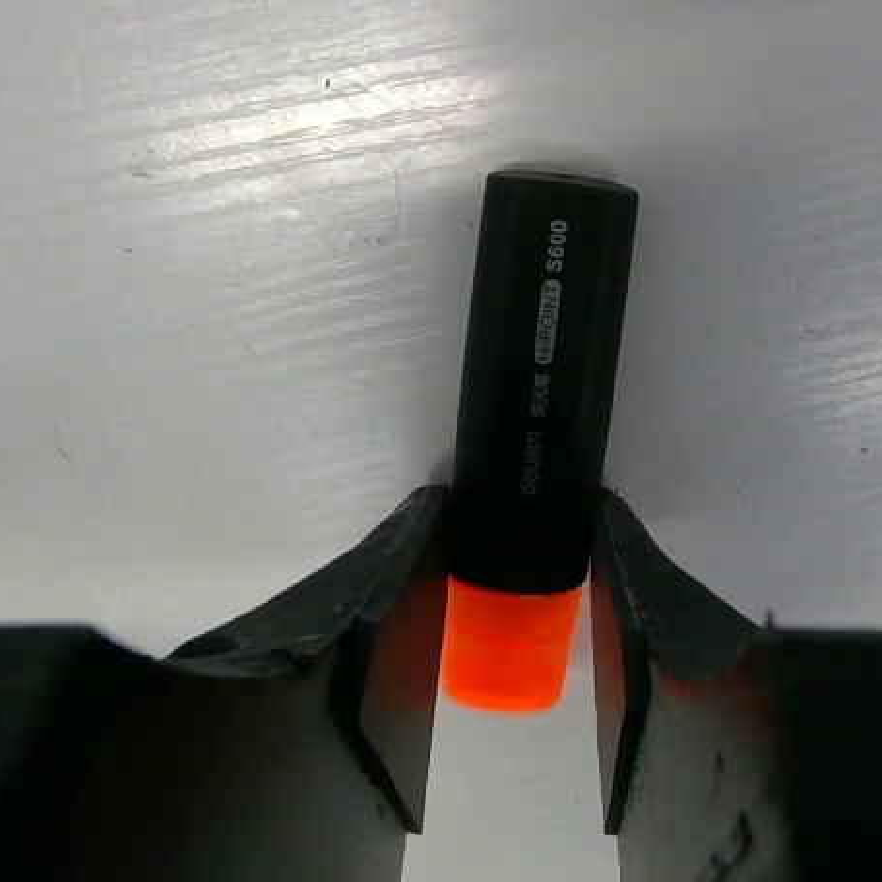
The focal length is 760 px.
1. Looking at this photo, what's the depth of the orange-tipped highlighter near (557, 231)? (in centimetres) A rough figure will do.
12
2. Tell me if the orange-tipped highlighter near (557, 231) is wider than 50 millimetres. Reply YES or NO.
NO.
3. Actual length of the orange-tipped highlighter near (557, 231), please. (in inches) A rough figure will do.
4
